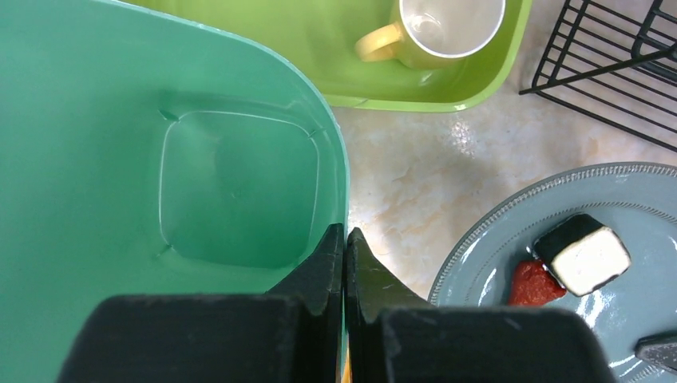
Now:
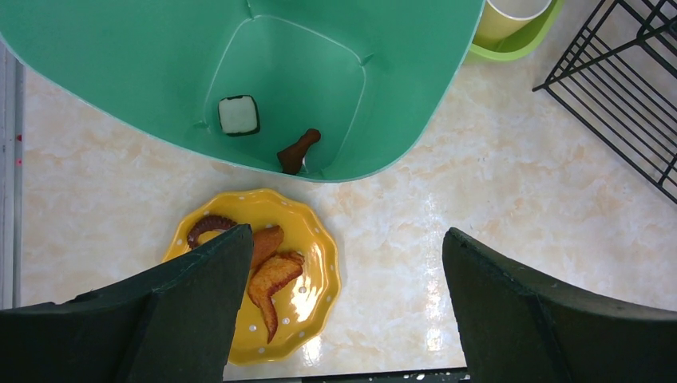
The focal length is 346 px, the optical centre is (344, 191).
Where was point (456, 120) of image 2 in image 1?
[435, 159]
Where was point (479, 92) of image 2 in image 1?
[455, 119]
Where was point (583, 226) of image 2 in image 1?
hidden
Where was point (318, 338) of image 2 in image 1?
out of view
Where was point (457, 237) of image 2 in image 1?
on the gripper
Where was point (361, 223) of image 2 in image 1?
hidden
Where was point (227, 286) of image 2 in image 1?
on the gripper
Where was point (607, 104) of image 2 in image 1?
[619, 77]
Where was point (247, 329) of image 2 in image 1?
out of view
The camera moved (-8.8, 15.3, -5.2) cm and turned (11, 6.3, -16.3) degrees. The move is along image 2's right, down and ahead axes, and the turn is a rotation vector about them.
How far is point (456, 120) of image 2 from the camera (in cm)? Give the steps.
Match in image 1: (435, 159)
Lens distortion: small
With the camera's turn undone = (435, 159) rotated by (-11, -6.3, 16.3) degrees = (392, 246)
Shift in y = 246 - 120 = 126 px
Pixels from centre = 246 - 191 = 55 px
Depth = (focal length * move down - pixels from centre * move ahead) / shift = (346 * 15.3 - 55 * (-5.2)) / 126 = (5293.8 - (-286)) / 126 = 5579.8 / 126 = 44.3 cm
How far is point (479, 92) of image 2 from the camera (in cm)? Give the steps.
Match in image 1: (455, 119)
Lens distortion: small
With the camera's turn undone = (455, 119) rotated by (-11, -6.3, 16.3) degrees = (419, 214)
Shift in y = 214 - 92 = 122 px
Pixels from centre = 214 - 191 = 23 px
Depth = (focal length * move down - pixels from centre * move ahead) / shift = (346 * 15.3 - 23 * (-5.2)) / 122 = (5293.8 - (-119.6)) / 122 = 5413.4 / 122 = 44.4 cm
